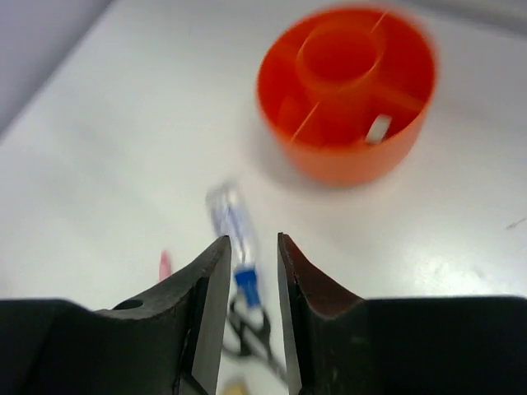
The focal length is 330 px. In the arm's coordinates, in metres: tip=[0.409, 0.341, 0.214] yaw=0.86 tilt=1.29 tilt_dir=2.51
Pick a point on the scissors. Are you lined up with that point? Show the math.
Scissors: at (260, 351)
Spot straight below the gripper: (312, 292)
Gap right in the image ≈ -0.053 m
Gap up in the image ≈ -0.052 m
Image right, in the arm's axes = (cos(yaw), sin(yaw)) = (cos(0.86), sin(0.86)) = (0.652, 0.758)
Image up, in the arm's axes = (-sin(yaw), cos(yaw)) = (-0.758, 0.652)
Move = gap right × image right + gap up × image up = -0.053 × (0.652, 0.758) + (-0.052) × (-0.758, 0.652) = (0.005, -0.074) m
New position = tip + move = (0.409, 0.341) + (0.005, -0.074) = (0.414, 0.267) m
Length of the move = √(0.005² + (-0.074)²) = 0.074 m
Lined up (within 0.02 m)? 0.074 ≥ 0.02, so no
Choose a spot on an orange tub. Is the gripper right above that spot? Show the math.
Orange tub: at (348, 66)
Spot straight below the gripper: (312, 292)
Gap right in the image ≈ 0.057 m
Gap up in the image ≈ 0.171 m
Image right, in the arm's axes = (cos(yaw), sin(yaw)) = (cos(0.86), sin(0.86)) = (0.652, 0.758)
Image up, in the arm's axes = (-sin(yaw), cos(yaw)) = (-0.758, 0.652)
Move = gap right × image right + gap up × image up = 0.057 × (0.652, 0.758) + 0.171 × (-0.758, 0.652) = (-0.092, 0.155) m
New position = tip + move = (0.409, 0.341) + (-0.092, 0.155) = (0.317, 0.496) m
Length of the move = √((-0.092)² + 0.155²) = 0.180 m
Lined up (within 0.02 m)? 0.180 ≥ 0.02, so no
